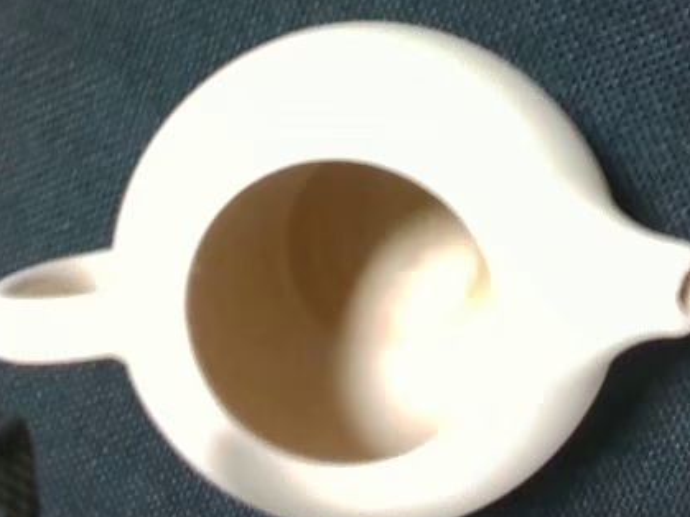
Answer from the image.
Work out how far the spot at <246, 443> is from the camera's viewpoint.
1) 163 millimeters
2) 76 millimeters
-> 1)
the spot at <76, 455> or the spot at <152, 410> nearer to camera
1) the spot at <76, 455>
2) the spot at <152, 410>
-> 2)
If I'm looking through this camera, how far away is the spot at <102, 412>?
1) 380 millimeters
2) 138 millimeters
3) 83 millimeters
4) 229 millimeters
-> 4)
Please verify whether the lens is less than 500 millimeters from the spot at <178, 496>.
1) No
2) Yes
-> 2)
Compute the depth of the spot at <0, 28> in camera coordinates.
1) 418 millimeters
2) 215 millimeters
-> 2)
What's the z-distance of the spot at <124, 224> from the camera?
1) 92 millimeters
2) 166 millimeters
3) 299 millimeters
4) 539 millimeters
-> 2)
